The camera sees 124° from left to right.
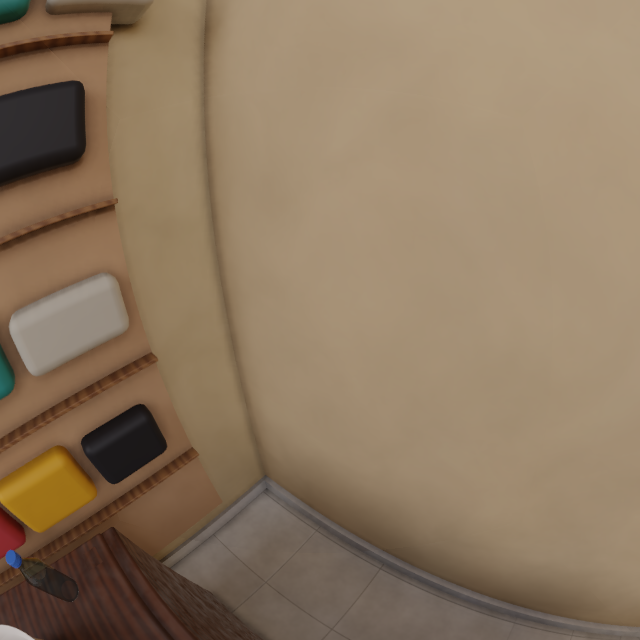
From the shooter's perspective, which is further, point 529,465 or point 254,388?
point 254,388

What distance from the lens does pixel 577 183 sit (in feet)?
0.894

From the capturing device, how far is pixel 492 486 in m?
0.559

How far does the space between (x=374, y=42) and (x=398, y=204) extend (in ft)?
1.016

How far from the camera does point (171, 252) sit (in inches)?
29.36

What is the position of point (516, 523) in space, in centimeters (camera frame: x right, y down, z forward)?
(53.1, 55.0, 54.2)

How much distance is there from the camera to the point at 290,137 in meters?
0.540

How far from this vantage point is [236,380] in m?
1.099

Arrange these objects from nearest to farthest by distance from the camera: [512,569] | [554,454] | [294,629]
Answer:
[554,454]
[512,569]
[294,629]

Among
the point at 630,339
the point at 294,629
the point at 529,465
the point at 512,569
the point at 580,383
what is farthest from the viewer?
the point at 294,629

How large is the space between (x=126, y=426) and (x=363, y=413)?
0.628m

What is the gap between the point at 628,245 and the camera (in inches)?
9.79

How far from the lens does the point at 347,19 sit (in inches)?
13.50

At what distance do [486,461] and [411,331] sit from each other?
361 mm

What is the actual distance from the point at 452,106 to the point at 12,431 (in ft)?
3.584

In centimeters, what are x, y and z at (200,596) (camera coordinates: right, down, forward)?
(-42.2, 97.7, 66.0)

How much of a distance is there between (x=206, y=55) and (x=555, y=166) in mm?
893

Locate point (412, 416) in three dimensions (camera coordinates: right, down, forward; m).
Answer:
(0.214, 0.223, 0.639)

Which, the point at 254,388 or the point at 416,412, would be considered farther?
the point at 254,388

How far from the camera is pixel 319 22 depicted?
37.2 cm

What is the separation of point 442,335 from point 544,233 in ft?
0.854

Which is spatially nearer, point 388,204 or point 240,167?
point 388,204

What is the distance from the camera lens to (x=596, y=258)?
29.2cm
